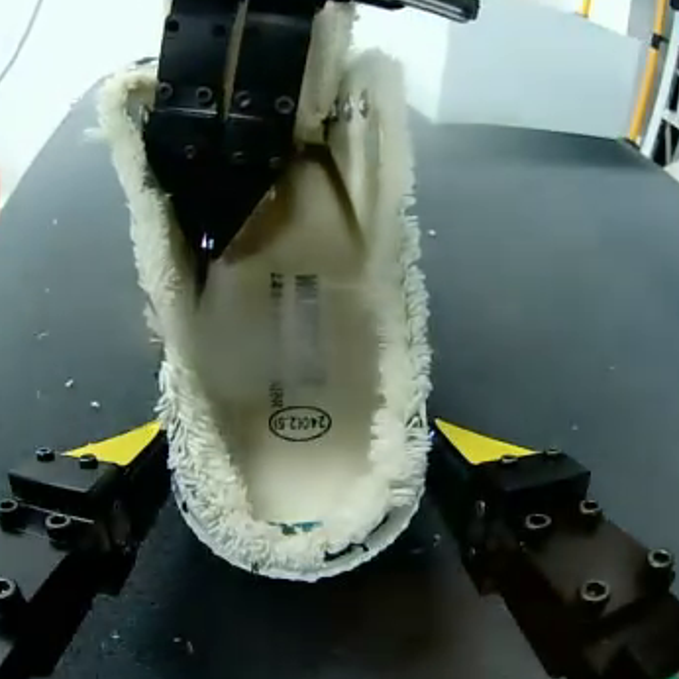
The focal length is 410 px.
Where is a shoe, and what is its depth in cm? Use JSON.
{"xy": [297, 358], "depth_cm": 12.8}
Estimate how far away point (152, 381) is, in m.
0.148
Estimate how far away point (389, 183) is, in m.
0.108
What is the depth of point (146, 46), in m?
1.269
